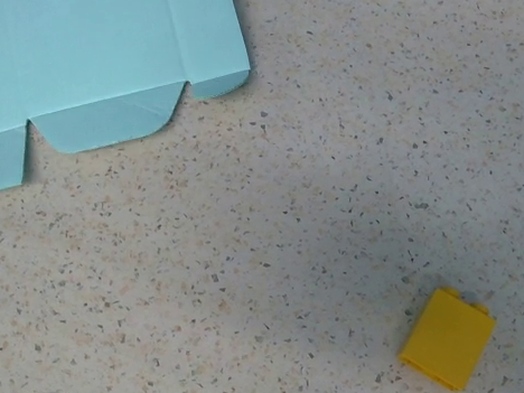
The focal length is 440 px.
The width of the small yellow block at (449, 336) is 31 mm.
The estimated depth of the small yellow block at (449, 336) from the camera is 206 mm.
